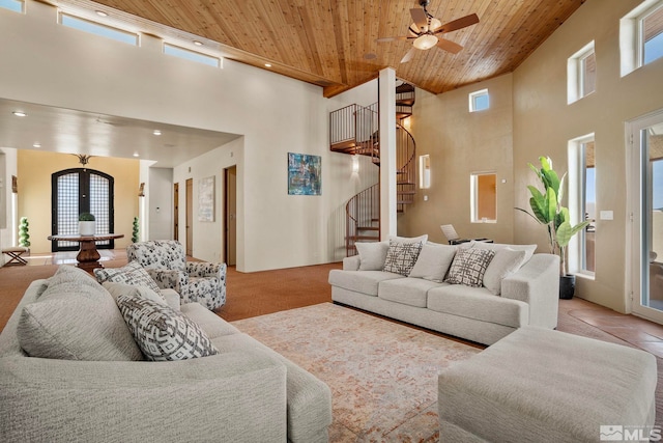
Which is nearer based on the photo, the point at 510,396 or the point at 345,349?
the point at 510,396

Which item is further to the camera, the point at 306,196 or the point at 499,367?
the point at 306,196

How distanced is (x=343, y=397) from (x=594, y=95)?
5.06 meters

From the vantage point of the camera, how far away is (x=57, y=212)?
1141cm

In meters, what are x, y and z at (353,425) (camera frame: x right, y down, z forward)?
(0.12, 1.10, 1.87)

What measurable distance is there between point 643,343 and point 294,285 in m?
4.28

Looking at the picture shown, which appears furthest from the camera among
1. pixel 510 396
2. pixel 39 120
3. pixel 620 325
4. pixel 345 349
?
pixel 39 120

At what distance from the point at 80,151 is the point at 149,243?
6560 mm

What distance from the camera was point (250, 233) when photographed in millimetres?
7066

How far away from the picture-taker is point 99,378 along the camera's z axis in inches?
40.4

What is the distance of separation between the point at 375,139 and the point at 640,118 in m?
4.71

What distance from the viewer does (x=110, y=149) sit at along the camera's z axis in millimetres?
8562

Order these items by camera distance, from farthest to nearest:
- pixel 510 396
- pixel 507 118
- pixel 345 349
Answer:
pixel 507 118, pixel 345 349, pixel 510 396

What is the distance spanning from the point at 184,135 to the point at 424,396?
21.4 ft

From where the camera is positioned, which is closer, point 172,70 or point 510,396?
point 510,396

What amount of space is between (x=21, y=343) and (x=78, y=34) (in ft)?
19.2

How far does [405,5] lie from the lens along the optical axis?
189 inches

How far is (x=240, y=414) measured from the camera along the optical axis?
1194 mm

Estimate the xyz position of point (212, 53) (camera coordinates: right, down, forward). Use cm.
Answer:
(-222, -314, 648)

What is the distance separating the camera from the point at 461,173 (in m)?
8.18

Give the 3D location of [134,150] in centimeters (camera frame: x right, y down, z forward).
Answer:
(-494, -176, 868)

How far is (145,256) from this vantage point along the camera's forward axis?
3.89 metres

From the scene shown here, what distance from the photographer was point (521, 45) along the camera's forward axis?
19.9ft
